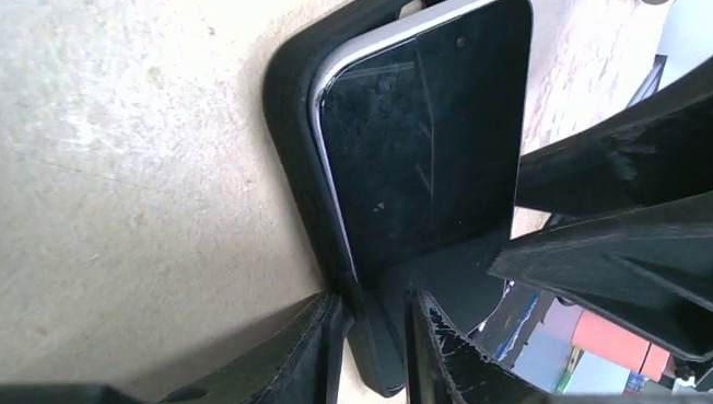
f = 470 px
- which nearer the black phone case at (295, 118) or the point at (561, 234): the black phone case at (295, 118)
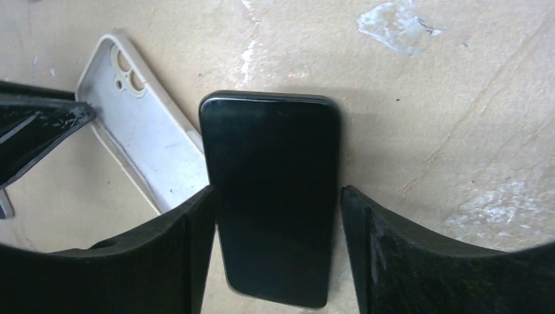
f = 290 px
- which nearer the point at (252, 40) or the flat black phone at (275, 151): the flat black phone at (275, 151)
